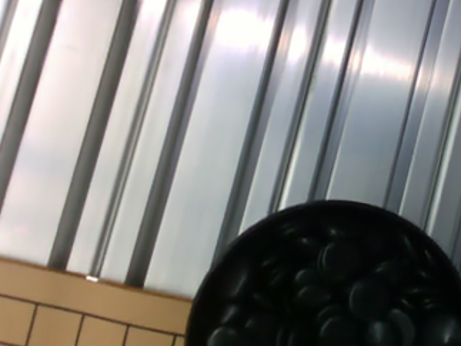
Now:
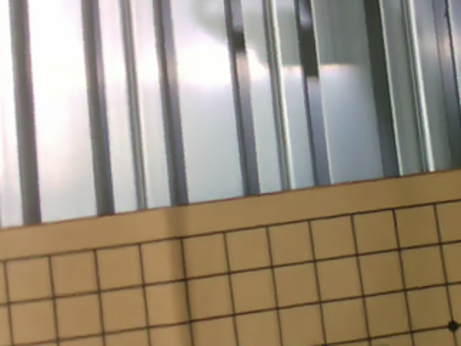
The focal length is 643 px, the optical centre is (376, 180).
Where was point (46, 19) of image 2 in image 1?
out of view
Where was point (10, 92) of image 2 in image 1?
out of view
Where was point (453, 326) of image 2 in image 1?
out of view
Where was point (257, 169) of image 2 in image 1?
out of view
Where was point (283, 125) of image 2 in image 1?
out of view
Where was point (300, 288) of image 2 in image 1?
out of view
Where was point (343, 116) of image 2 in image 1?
[31, 184]
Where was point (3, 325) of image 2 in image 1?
out of view
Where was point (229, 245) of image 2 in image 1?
out of view
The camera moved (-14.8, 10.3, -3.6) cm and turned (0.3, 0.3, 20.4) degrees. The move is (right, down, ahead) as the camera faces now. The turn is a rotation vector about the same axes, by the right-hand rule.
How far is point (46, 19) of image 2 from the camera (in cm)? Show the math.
Same point in image 1: out of view, so can't triangulate
Depth by eye ≈ 36.7 cm
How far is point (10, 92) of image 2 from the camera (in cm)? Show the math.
Same point in image 1: out of view, so can't triangulate
Depth by eye ≈ 36.2 cm
